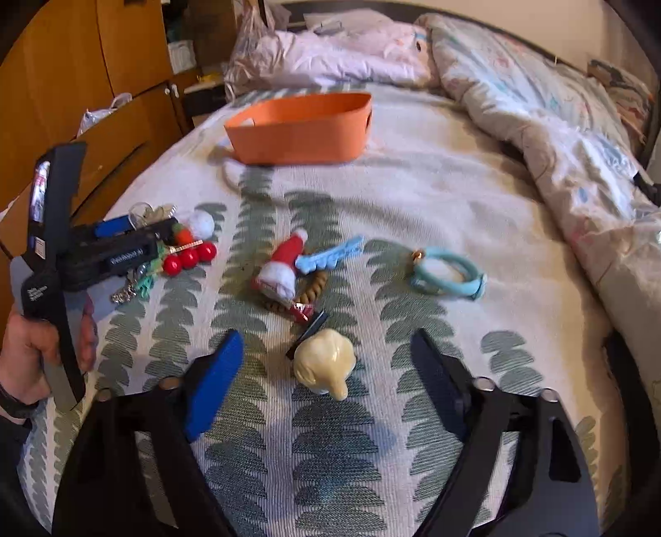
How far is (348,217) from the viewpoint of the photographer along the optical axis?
0.233 m

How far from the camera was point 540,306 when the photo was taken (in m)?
0.157

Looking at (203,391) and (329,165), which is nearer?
(203,391)

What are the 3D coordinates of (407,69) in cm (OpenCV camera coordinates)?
(24.9, -60.3, 59.0)

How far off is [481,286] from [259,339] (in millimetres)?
163

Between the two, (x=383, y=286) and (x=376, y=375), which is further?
(x=383, y=286)

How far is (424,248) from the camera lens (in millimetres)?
204

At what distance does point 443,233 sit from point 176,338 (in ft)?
0.805

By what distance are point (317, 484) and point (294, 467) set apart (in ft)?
0.055

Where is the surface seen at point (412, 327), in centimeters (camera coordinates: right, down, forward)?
(5.4, 3.9, 15.2)

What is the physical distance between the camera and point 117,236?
0.503 feet

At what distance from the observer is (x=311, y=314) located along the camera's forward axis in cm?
17.4

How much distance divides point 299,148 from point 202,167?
0.162m

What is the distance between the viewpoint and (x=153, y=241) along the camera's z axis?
0.526 ft

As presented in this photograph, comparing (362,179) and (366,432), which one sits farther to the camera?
(362,179)

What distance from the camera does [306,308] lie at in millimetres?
173

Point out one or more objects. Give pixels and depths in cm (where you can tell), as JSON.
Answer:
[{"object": "cream bow clip", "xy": [326, 364], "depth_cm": 11.7}, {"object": "Santa hair tie", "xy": [285, 269]}, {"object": "blue clip", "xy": [331, 254], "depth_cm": 19.3}, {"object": "teal bracelet", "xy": [448, 273]}]

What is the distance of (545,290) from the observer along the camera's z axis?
0.166m
